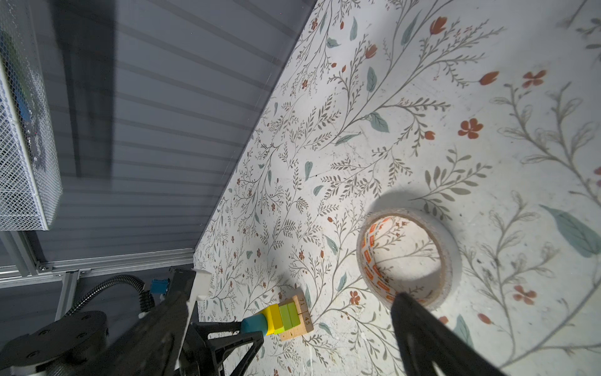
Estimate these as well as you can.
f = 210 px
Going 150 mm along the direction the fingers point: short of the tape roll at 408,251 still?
No.

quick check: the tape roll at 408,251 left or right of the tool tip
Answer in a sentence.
To reach the tape roll at 408,251, the hand has to go right.

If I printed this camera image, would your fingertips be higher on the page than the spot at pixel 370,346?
Yes.

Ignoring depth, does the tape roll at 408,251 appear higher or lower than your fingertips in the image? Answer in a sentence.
The tape roll at 408,251 is higher in the image.

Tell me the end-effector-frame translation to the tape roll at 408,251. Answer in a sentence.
Move the gripper 124 mm to the right, 69 mm down and 102 mm forward.

